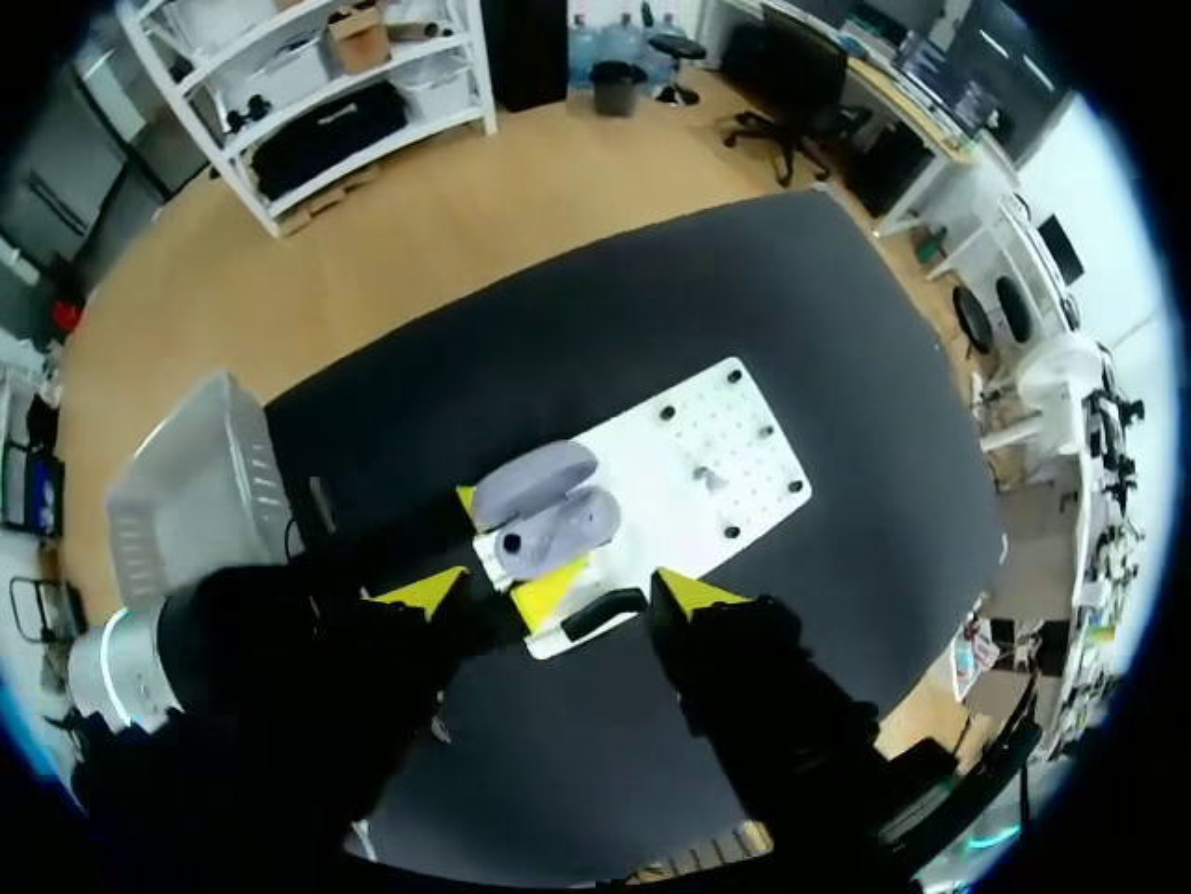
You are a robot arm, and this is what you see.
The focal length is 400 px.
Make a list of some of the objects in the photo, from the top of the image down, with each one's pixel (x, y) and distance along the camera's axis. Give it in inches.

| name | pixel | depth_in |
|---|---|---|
| white metal shelf | [414, 131] | 49.0 |
| white perforated board | [698, 472] | 13.1 |

